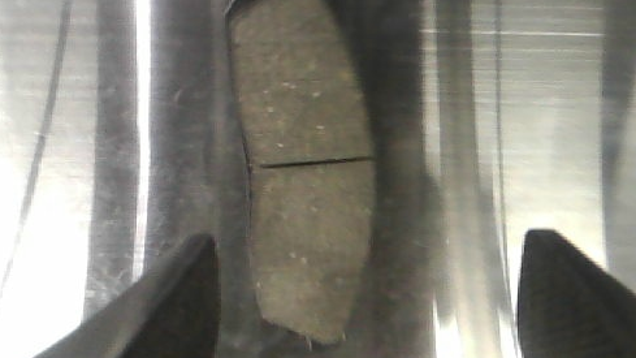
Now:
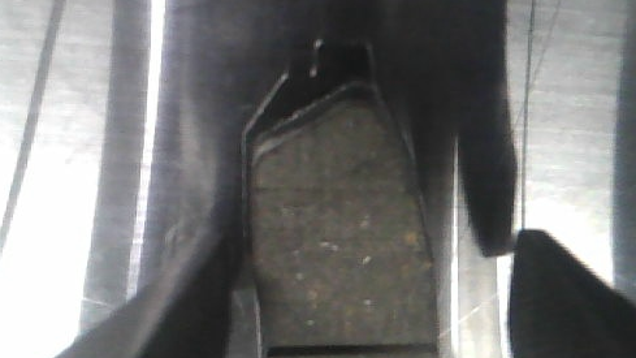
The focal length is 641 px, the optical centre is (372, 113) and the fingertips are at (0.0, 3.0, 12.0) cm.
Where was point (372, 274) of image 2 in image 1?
[321, 105]
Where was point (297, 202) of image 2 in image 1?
[263, 53]
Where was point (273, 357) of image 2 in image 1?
[257, 174]
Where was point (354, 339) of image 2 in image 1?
[313, 156]
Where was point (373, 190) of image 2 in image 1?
[317, 41]
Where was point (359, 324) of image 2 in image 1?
[315, 145]
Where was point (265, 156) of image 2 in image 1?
[239, 21]
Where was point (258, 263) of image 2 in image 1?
[240, 100]
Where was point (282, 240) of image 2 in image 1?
[256, 82]
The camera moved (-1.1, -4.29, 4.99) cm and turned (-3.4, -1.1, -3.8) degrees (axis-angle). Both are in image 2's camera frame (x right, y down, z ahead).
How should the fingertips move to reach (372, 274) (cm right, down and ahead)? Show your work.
Match in image 1: (321, 105)
Lens distortion: small
Corrected for the turn = (321, 105) rotated by (3.4, 1.1, 3.8) degrees = (335, 64)
Parallax in y = 64 − 274 = -210 px
Pixels from centre = 64 − 113 = -49 px
Depth = (focal length × move down − pixels from centre × move ahead) ÷ parallax = (641 × (-4.29) − (-49) × 4.99) ÷ (-210) = (-2749.89 − (-244.51)) ÷ (-210) = -2505.38 ÷ (-210) = 11.9 cm
Right of the camera = (x − centre x) × depth ÷ focal length = (372 − 372) × 11.9 ÷ 641 = 0.0 cm
Down from the camera = (y − centre y) × depth ÷ focal length = (274 − 113) × 11.9 ÷ 641 = 3.0 cm
From the fingertips = (right, down, depth) − fingertips = (0.0, 3.0, 11.9) − (0.0, 3.0, 12.0) = (0.0, 0.0, -0.1) cm
Is that point where the fingertips would close? yes
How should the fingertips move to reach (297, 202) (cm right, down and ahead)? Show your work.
Match in image 1: (263, 53)
Lens distortion: small
Corrected for the turn = (263, 53) rotated by (3.4, 1.1, 3.8) degrees = (280, 8)
Parallax in y = 8 − 202 = -194 px
Pixels from centre = 8 − 113 = -105 px
Depth = (focal length × move down − pixels from centre × move ahead) ÷ parallax = (641 × (-4.29) − (-105) × 4.99) ÷ (-194) = (-2749.89 − (-523.95)) ÷ (-194) = -2225.94 ÷ (-194) = 11.5 cm
Right of the camera = (x − centre x) × depth ÷ focal length = (297 − 372) × 11.5 ÷ 641 = -1.3 cm
Down from the camera = (y − centre y) × depth ÷ focal length = (202 − 113) × 11.5 ÷ 641 = 1.6 cm
From the fingertips = (right, down, depth) − fingertips = (-1.3, 1.6, 11.5) − (0.0, 3.0, 12.0) = (-1.3, -1.4, -0.5) cm
Is that point where the fingertips would close? maybe
